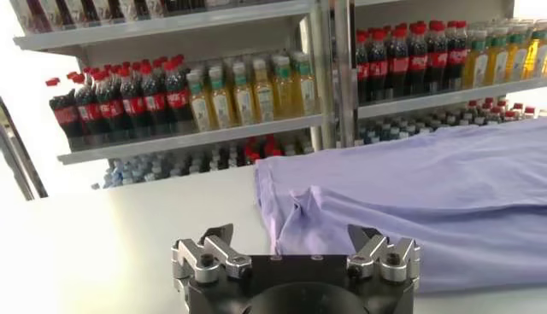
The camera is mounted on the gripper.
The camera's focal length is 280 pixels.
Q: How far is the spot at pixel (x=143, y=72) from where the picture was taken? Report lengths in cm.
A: 89.2 cm
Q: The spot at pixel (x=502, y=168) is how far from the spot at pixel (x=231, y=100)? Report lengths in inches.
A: 30.3 in
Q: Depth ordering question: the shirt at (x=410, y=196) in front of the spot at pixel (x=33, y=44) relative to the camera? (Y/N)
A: Y
